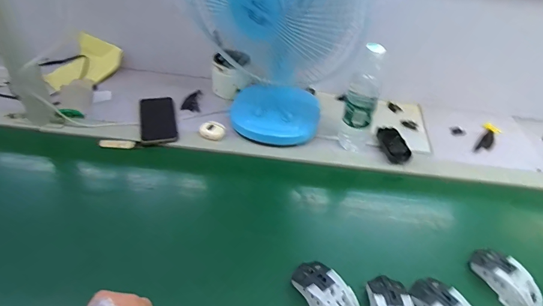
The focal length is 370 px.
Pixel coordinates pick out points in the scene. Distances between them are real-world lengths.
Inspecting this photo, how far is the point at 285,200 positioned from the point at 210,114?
0.27 meters

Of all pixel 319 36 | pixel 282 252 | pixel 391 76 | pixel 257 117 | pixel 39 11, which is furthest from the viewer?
pixel 39 11

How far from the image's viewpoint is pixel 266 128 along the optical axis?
0.81 meters

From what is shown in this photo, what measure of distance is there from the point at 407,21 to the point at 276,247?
2.077 ft

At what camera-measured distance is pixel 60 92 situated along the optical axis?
0.88m

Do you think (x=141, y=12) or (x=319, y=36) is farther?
(x=141, y=12)

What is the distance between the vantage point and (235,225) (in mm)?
892

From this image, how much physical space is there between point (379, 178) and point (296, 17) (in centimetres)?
39.2

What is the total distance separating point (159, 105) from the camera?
88.2cm

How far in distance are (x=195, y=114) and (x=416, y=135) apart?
52.3 centimetres

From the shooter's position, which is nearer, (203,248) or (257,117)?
(257,117)

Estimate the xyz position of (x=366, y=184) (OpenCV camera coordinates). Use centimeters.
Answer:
(21.3, 7.0, 80.9)

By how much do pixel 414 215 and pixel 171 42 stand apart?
1.19 meters

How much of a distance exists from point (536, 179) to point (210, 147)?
713mm

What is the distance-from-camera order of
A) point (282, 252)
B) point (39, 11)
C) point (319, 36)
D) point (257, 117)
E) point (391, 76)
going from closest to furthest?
point (319, 36) → point (257, 117) → point (282, 252) → point (391, 76) → point (39, 11)

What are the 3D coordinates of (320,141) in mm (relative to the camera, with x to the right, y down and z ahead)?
(111, -26, 825)

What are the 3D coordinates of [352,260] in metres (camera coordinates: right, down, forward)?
(0.188, 0.250, 0.840)

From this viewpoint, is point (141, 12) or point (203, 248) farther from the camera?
point (141, 12)

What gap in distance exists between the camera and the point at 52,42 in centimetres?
139.1

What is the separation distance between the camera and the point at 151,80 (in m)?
0.95

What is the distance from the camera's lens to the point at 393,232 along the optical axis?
31.48 inches

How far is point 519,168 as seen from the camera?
793mm

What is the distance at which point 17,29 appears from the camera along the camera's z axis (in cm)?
134.0
